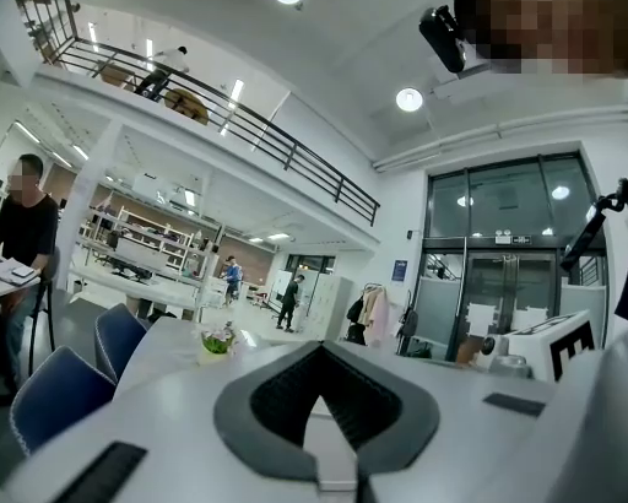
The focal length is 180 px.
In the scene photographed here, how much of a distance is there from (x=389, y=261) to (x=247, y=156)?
11.362 feet

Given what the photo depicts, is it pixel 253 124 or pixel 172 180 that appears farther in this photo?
pixel 172 180

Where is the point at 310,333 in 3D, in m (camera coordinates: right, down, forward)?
(-0.083, 2.065, 4.459)

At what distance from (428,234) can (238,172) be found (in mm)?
3919

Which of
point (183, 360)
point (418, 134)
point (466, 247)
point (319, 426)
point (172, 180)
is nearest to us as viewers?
point (319, 426)

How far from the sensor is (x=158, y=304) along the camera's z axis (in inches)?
87.70

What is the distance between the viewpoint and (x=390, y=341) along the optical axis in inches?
123.83

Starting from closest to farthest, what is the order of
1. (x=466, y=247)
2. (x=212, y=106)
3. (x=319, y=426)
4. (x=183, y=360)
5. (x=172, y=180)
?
(x=319, y=426) → (x=183, y=360) → (x=212, y=106) → (x=466, y=247) → (x=172, y=180)

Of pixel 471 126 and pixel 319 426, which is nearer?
pixel 319 426

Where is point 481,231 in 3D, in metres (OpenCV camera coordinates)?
(3.221, -0.405, 2.843)

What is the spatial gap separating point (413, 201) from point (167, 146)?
484.7 centimetres

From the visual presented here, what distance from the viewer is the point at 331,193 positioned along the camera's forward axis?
3.824 metres

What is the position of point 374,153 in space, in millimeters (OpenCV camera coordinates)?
(1616, -2628, 4527)

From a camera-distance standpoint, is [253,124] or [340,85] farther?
[340,85]

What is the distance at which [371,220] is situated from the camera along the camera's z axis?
15.086 feet

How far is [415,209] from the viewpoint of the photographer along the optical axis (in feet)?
12.687

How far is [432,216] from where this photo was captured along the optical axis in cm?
379.1

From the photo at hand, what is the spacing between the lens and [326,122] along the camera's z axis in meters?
3.871

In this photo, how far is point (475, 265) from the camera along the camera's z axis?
278.3 centimetres

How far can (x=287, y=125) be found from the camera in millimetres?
3327

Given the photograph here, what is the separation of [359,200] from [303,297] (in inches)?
123.69

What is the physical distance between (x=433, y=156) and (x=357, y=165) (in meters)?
1.833

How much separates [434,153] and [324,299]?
4.356 m
